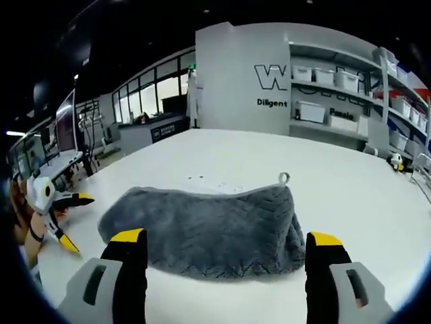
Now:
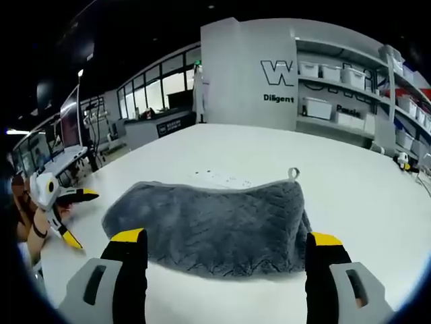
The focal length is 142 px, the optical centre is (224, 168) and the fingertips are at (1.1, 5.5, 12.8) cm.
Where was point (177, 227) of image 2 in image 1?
[171, 231]
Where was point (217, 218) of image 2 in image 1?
[209, 222]
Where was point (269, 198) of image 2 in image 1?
[260, 203]
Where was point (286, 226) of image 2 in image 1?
[276, 229]
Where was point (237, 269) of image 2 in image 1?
[229, 271]
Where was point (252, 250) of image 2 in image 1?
[242, 252]
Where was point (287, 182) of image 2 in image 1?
[277, 187]
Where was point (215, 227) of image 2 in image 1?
[207, 231]
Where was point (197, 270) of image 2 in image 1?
[190, 272]
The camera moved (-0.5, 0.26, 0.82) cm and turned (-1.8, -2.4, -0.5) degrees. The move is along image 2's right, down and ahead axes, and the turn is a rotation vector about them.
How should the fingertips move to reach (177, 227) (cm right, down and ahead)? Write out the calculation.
Same point in image 1: (171, 231)
Lens distortion: too large to triangulate
Depth by eye ≈ 20.5 cm
Right of the camera ≈ -7.5 cm
Down from the camera ≈ 9.3 cm
Offset = (right, down, depth) - fingertips = (-7.5, 9.3, 20.5) - (1.1, 5.5, 12.8) = (-8.6, 3.8, 7.7) cm
Between the fingers? no
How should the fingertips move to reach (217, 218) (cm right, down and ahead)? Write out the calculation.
Same point in image 1: (209, 222)
Lens distortion: small
Corrected for the turn = (209, 222) rotated by (1.8, 2.4, 0.5) degrees = (215, 217)
Parallax in x = 215 - 217 = -2 px, too small to triangulate
Depth by eye ≈ 21.6 cm
Right of the camera ≈ -1.0 cm
Down from the camera ≈ 7.8 cm
Offset = (right, down, depth) - fingertips = (-1.0, 7.8, 21.6) - (1.1, 5.5, 12.8) = (-2.1, 2.3, 8.8) cm
Between the fingers? no
